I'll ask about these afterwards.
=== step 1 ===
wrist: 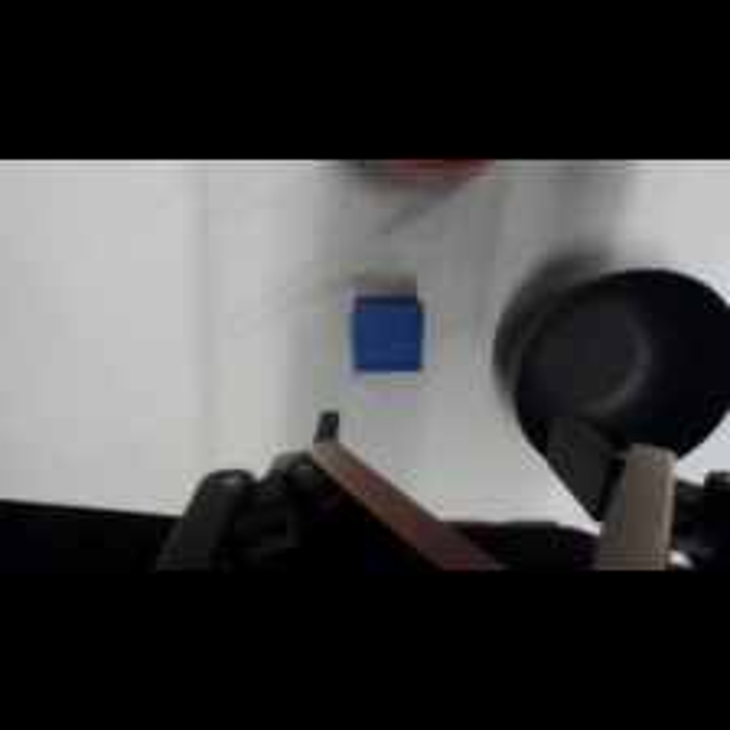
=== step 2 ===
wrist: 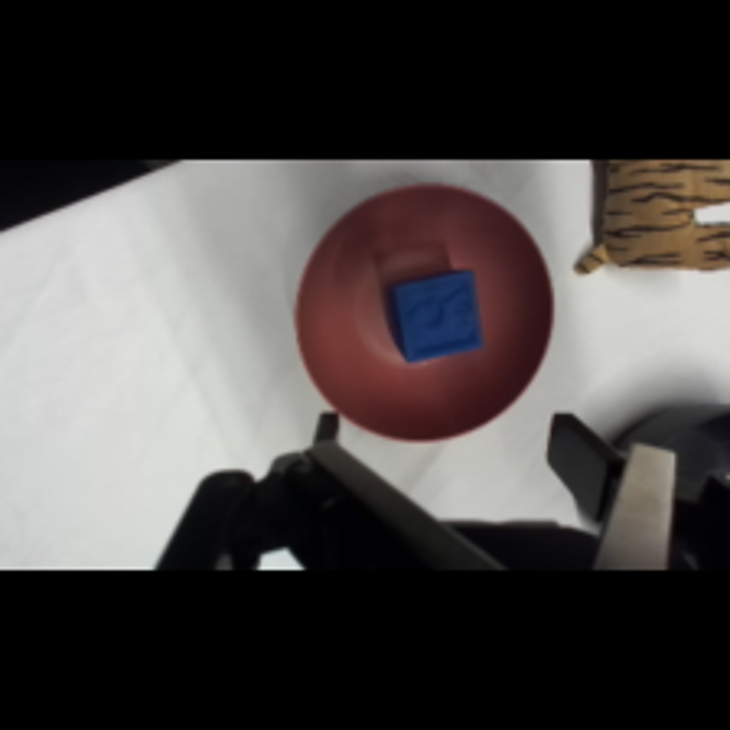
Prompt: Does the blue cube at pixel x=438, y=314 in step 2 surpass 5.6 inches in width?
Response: No.

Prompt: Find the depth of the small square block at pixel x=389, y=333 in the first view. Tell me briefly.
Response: Close to 12.6 inches.

